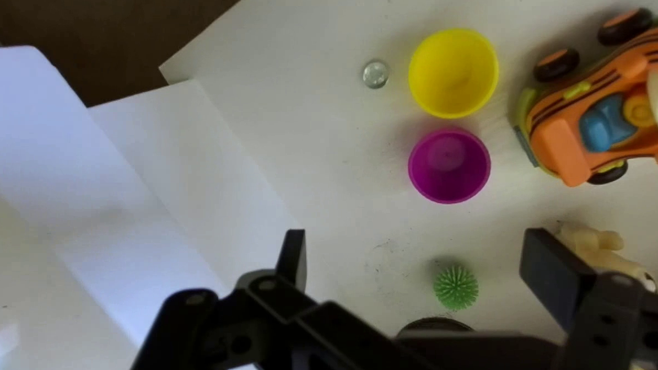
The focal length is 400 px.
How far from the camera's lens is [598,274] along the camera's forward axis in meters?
0.118

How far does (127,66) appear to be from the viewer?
1.364 meters

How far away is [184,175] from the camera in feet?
0.938

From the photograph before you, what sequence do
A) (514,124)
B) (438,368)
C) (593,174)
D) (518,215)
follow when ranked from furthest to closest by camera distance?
(518,215) > (514,124) > (593,174) > (438,368)

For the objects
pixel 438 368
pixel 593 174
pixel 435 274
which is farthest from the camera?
pixel 435 274

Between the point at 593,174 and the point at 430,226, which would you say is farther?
the point at 430,226

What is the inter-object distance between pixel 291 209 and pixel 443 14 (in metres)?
0.214

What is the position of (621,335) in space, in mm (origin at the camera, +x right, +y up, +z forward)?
(62, -32, 84)

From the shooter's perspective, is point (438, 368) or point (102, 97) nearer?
point (438, 368)

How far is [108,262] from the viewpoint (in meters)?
0.188

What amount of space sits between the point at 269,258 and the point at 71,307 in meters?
0.157

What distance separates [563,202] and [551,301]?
22.6cm

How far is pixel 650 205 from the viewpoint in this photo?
1.021 ft

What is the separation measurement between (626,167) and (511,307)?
16.6cm

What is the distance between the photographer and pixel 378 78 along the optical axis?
0.323 meters

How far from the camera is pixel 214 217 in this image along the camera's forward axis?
0.952ft

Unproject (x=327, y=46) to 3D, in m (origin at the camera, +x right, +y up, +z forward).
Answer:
(-0.001, 0.110, 0.322)

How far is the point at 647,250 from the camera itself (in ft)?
1.070

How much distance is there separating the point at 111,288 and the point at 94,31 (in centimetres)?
143.8

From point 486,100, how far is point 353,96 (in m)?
0.105

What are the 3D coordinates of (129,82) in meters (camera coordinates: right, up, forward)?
(-0.672, 0.344, 1.385)

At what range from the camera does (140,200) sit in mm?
219

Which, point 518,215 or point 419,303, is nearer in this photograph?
point 518,215
